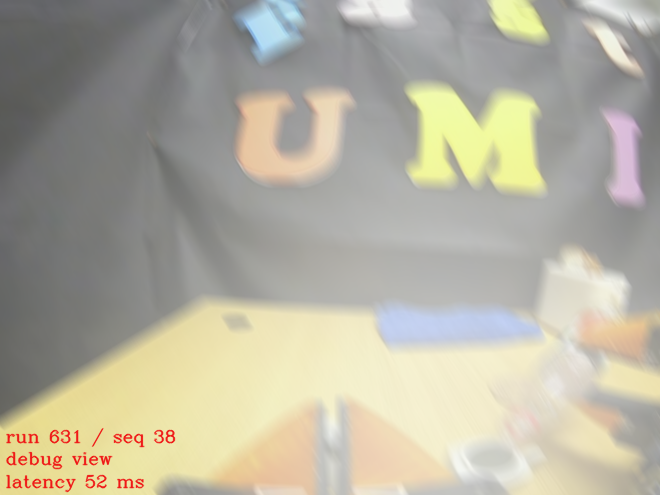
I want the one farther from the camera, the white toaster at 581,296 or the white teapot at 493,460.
The white toaster
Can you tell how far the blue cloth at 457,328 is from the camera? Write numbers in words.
Fifty centimetres
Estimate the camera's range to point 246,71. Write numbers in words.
Seventy-four centimetres
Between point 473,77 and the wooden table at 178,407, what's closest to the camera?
The wooden table at 178,407
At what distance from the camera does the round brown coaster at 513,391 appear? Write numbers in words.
Thirty-one centimetres
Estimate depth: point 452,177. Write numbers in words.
Sixty-four centimetres
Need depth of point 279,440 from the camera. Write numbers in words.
Ten centimetres
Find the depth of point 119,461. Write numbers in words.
Fifteen centimetres
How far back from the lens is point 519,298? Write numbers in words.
Sixty-three centimetres
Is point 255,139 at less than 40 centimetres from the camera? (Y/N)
N
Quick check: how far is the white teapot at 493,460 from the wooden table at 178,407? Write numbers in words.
Twenty-nine centimetres
